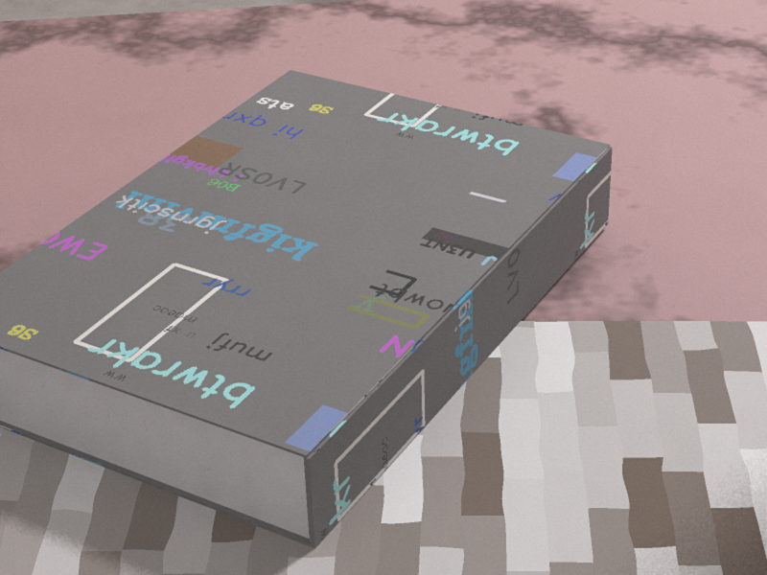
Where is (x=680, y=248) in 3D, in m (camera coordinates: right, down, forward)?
(0.116, -0.015, 0.632)

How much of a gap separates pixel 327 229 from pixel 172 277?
60 millimetres

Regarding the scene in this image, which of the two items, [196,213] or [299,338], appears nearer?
[299,338]

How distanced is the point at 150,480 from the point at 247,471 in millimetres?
43

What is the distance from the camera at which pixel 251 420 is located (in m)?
0.485

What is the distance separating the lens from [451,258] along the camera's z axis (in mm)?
559

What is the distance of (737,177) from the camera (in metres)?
0.679

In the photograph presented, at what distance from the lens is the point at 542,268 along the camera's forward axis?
0.595 m

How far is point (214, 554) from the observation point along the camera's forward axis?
1.602 ft

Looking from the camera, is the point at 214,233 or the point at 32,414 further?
the point at 214,233

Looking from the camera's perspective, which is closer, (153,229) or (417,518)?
(417,518)

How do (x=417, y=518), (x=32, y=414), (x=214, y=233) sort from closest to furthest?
(x=417, y=518), (x=32, y=414), (x=214, y=233)

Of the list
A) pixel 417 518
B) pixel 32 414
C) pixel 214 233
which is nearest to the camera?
pixel 417 518

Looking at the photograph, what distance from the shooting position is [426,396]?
0.532 m

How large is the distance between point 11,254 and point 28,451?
0.133 m

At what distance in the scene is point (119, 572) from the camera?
1.584 ft

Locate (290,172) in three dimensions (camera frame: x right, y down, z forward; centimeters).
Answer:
(-3.6, -4.4, 61.5)

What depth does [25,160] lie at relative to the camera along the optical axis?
0.710 m

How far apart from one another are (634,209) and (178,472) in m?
0.242

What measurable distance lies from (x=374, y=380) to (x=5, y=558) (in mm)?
124

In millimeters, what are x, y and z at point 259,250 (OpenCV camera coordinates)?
(-44, -13, 567)

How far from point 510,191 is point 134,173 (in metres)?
0.184

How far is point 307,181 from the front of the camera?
0.608 metres
